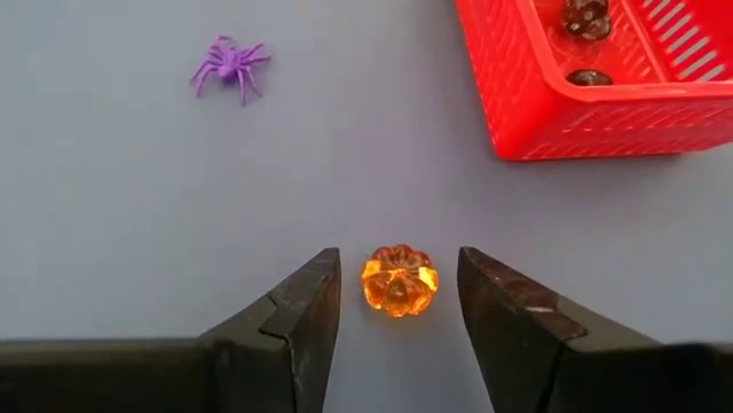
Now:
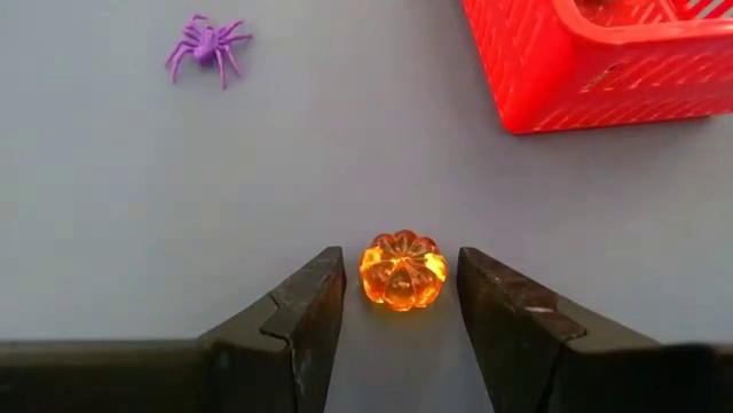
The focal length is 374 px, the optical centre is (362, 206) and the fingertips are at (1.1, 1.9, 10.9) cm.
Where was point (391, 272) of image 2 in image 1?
[389, 282]
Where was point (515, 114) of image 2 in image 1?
[506, 143]
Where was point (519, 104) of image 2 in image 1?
[510, 136]
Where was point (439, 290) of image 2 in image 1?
[430, 299]
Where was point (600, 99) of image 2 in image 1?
[580, 137]
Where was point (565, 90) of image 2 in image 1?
[547, 130]
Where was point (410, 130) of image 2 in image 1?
[412, 151]
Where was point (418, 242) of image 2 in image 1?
[413, 256]
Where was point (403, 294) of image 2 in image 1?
[399, 302]
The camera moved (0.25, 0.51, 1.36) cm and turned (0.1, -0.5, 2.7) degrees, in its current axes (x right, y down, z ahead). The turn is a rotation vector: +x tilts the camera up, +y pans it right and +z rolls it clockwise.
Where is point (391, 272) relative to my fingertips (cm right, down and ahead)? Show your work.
Match in image 1: (389, 282)
Lens distortion: small
Corrected for the turn = (389, 282) rotated by (-0.1, 0.5, -2.7) degrees = (396, 281)
Disparity in y = 281 - 272 = 9 px, too small to triangulate
Estimated depth ~ 9.9 cm
Right of the camera = (x - centre x) * depth / focal length = (391 - 362) * 9.9 / 374 = 0.8 cm
Down from the camera = (y - centre y) * depth / focal length = (272 - 206) * 9.9 / 374 = 1.7 cm
From the fingertips = (right, down, depth) - fingertips = (0.8, 1.7, 9.9) - (1.1, 1.9, 10.9) = (-0.3, -0.2, -1.0) cm
Between the fingers? yes
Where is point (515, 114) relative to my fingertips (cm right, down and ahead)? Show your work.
Match in image 1: (506, 143)
Lens distortion: small
Corrected for the turn = (506, 143) rotated by (-0.1, 0.5, -2.7) degrees = (507, 137)
Disparity in y = 137 - 114 = 23 px
Pixels from centre = 137 - 206 = -69 px
Depth = (focal length * move down - pixels from centre * move ahead) / disparity = (374 * 0.51 - (-69) * 1.36) / 23 = (190.74 - (-93.84)) / 23 = 284.58 / 23 = 12.4 cm
Right of the camera = (x - centre x) * depth / focal length = (515 - 362) * 12.4 / 374 = 5.1 cm
Down from the camera = (y - centre y) * depth / focal length = (114 - 206) * 12.4 / 374 = -3.1 cm
From the fingertips = (right, down, depth) - fingertips = (5.1, -3.1, 12.4) - (1.1, 1.9, 10.9) = (4.0, -5.0, 1.5) cm
Between the fingers? no
